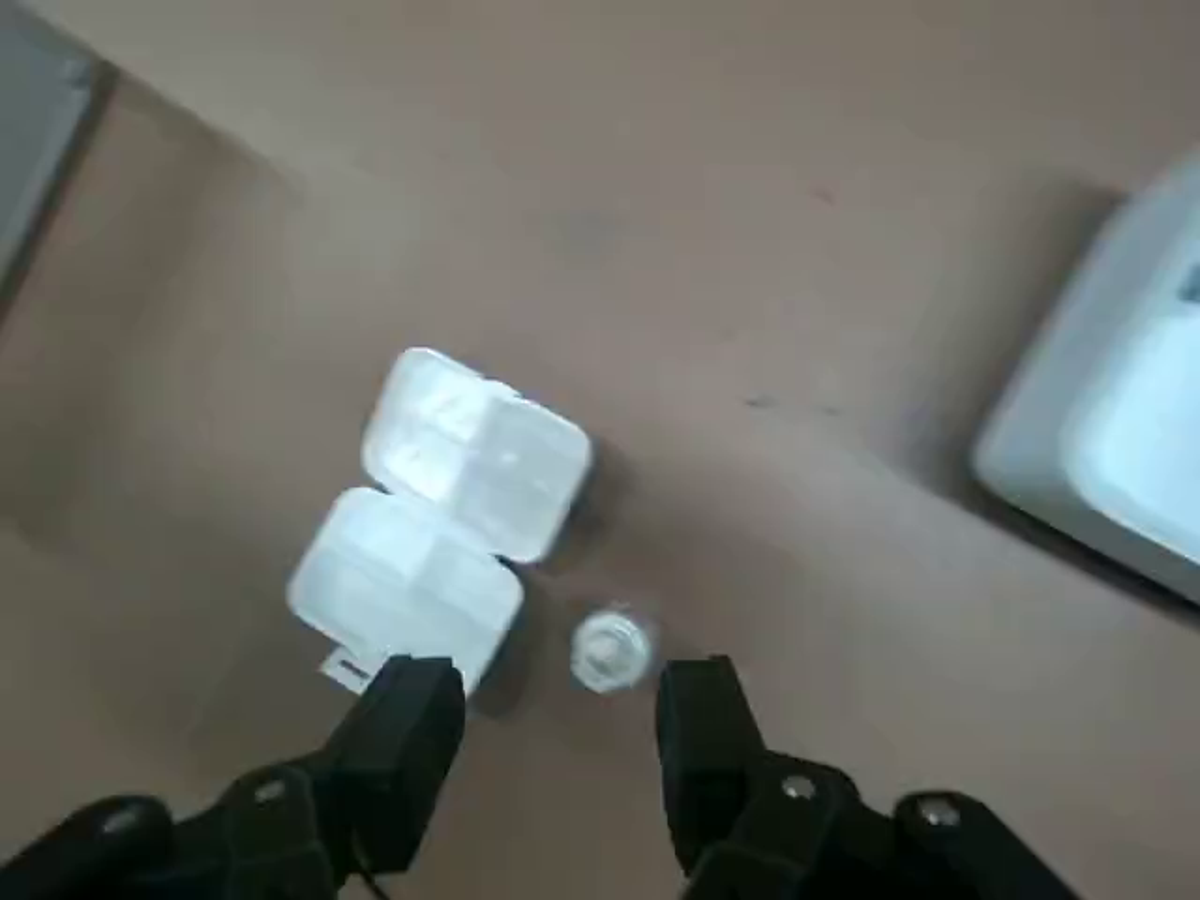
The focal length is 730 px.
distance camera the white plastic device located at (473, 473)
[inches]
14.1 in
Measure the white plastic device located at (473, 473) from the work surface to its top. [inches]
1.1 in
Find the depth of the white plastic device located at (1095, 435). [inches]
8.6 in
